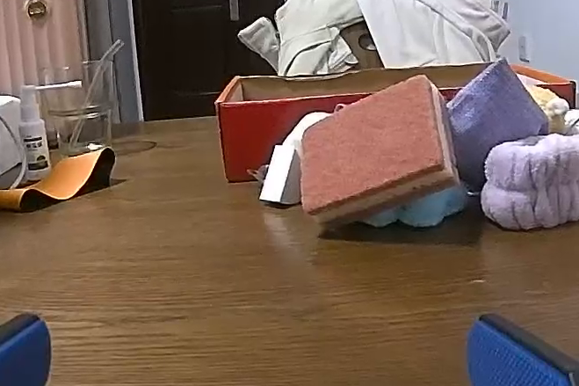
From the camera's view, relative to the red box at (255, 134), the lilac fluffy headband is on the right.
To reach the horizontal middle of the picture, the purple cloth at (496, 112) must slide left.
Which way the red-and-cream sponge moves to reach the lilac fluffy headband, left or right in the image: right.
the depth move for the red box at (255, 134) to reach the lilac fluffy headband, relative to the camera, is closer
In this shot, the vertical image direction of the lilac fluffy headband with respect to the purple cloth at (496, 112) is down.
